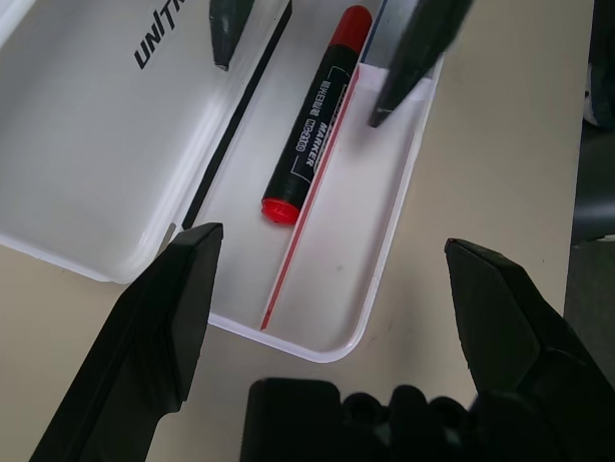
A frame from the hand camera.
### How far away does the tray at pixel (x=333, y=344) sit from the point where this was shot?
0.159 metres

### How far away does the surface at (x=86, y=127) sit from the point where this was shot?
0.126 metres

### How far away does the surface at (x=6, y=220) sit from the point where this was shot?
0.106 metres

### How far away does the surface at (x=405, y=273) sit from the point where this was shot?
0.171 metres

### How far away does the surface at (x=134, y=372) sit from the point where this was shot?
0.071 metres

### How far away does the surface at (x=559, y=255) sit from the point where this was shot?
0.169 metres

